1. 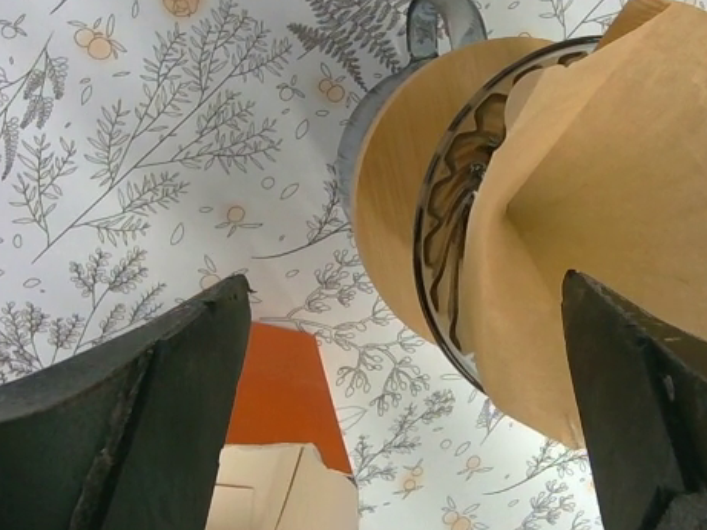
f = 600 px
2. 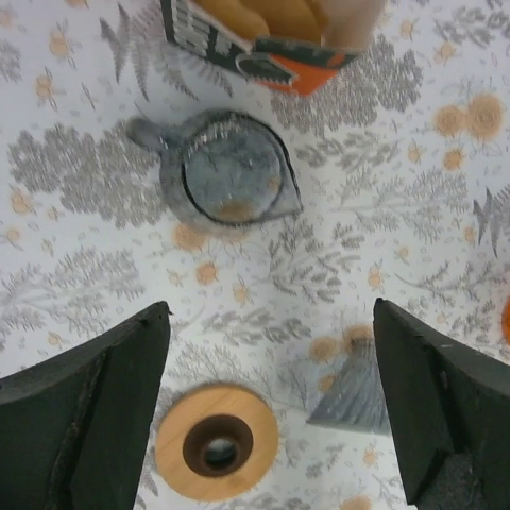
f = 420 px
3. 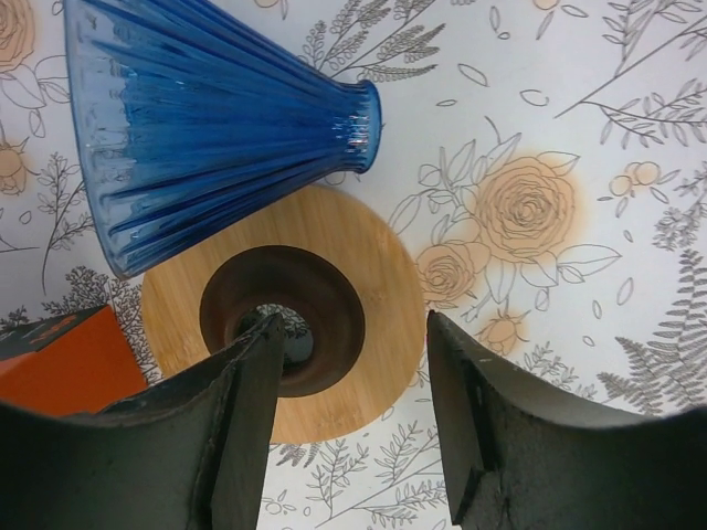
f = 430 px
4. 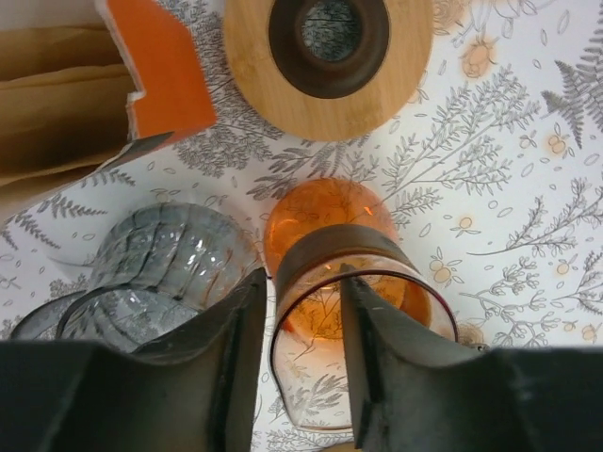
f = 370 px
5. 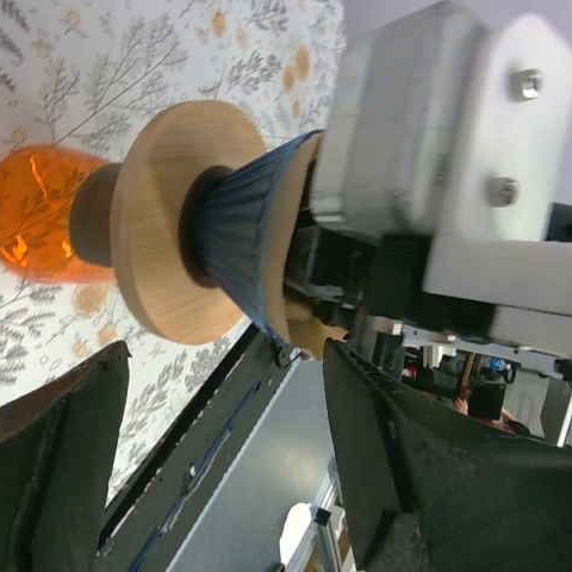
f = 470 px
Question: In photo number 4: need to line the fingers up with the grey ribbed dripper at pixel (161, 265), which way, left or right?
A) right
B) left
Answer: B

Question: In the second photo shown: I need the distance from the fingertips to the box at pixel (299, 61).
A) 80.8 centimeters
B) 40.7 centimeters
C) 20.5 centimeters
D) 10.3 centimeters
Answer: C

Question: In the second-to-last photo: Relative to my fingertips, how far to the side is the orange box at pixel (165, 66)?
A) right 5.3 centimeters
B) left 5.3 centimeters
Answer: B

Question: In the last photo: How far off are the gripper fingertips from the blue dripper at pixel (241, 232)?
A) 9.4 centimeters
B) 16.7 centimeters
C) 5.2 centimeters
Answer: C

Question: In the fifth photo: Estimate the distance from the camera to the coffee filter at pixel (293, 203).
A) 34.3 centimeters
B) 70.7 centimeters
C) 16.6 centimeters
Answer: C

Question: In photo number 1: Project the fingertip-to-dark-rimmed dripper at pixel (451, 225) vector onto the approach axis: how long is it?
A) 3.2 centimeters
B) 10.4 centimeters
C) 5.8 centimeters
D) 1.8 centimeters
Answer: D

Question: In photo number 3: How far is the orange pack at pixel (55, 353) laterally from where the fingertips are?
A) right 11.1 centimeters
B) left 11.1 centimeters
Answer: B

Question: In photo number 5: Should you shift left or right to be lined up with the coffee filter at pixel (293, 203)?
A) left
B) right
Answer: B

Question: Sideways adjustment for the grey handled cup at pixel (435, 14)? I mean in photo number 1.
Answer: Right 1.4 centimeters

